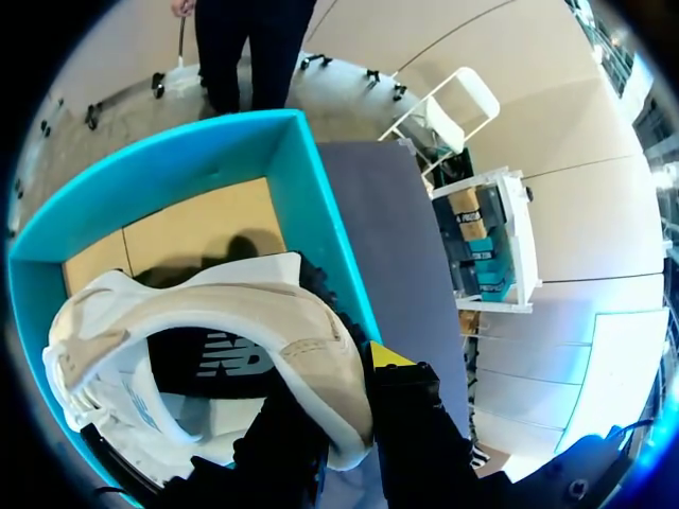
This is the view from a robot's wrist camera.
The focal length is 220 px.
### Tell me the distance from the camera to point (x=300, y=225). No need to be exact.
The depth is 21 cm.

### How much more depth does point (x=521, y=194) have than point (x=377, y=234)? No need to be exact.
My estimate is 55 cm.

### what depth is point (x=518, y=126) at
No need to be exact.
It's roughly 116 cm from the lens.

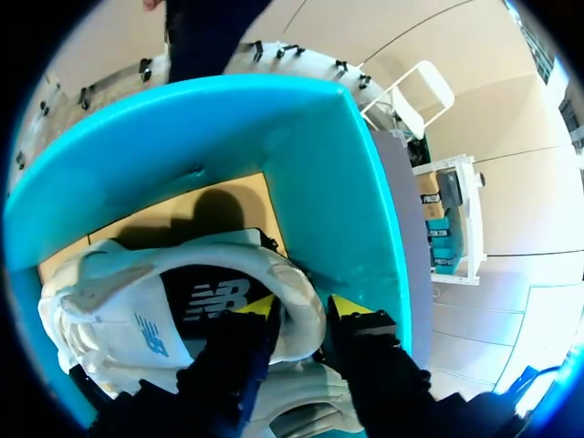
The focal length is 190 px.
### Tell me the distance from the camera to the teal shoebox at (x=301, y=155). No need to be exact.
The depth is 12 cm.

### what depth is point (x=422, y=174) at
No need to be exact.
It's roughly 101 cm from the lens.

